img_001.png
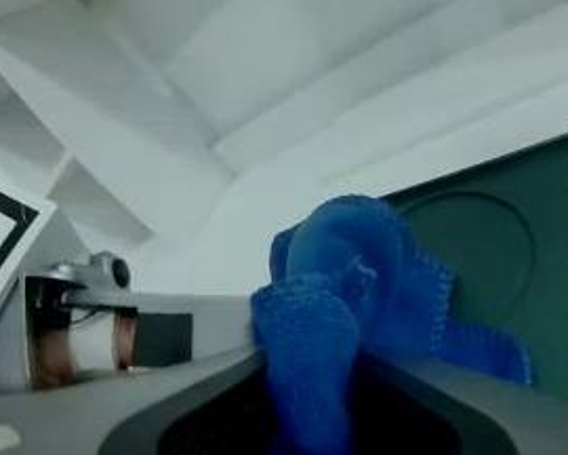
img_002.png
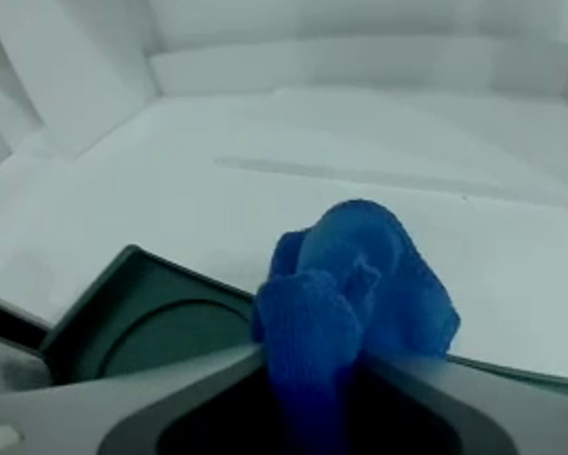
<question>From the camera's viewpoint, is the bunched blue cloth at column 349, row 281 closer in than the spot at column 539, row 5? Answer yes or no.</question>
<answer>Yes</answer>
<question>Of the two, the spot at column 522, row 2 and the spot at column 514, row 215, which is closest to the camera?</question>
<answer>Pretty sure it's the spot at column 514, row 215.</answer>
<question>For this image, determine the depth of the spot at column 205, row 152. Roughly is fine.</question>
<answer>It's about 0.39 m away.</answer>
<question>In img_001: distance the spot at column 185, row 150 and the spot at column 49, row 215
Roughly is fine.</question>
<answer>I get 0.53 m.</answer>
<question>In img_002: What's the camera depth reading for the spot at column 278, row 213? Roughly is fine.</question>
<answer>Depth: 0.29 m.</answer>
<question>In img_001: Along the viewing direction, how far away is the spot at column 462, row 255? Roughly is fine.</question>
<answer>Somewhere near 0.12 m.</answer>
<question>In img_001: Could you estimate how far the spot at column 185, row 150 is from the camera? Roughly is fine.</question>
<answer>Depth: 0.62 m.</answer>
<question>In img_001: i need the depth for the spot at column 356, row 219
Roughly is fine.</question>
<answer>The camera is 0.11 m from the spot at column 356, row 219.</answer>
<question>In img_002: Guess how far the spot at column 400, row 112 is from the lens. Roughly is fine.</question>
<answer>Approximately 0.34 m.</answer>
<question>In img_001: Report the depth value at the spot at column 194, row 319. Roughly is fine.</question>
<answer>Its depth is about 0.11 m.</answer>
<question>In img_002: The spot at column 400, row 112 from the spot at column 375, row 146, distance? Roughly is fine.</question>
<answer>About 0.07 m, straight-line.</answer>
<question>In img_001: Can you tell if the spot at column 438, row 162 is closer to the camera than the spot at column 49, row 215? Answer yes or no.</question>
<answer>No</answer>
